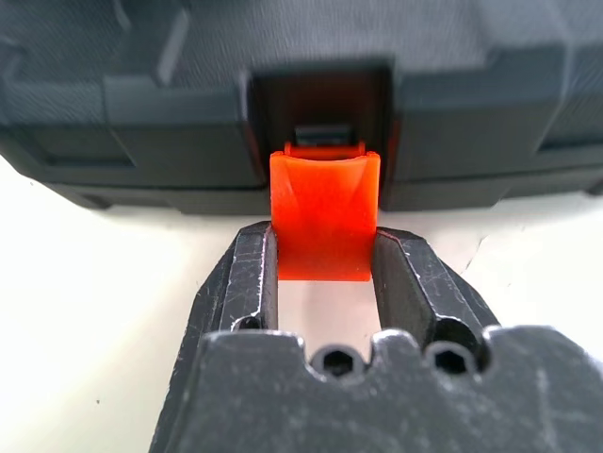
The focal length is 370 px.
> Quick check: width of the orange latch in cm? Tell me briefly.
I'd estimate 2.8 centimeters.
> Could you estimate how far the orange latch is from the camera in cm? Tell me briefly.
Around 9.5 centimeters.
